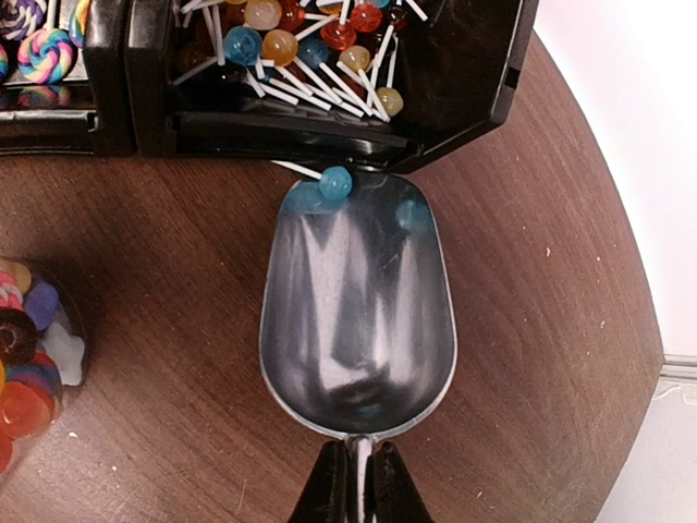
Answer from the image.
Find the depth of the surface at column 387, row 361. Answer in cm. roughly 11.6 centimetres
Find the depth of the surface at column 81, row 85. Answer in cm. roughly 10.7 centimetres
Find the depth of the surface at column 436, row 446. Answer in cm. roughly 18.2 centimetres
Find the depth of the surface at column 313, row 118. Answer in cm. roughly 12.9 centimetres
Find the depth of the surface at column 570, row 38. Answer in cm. roughly 26.6 centimetres
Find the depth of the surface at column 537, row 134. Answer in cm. roughly 24.3 centimetres
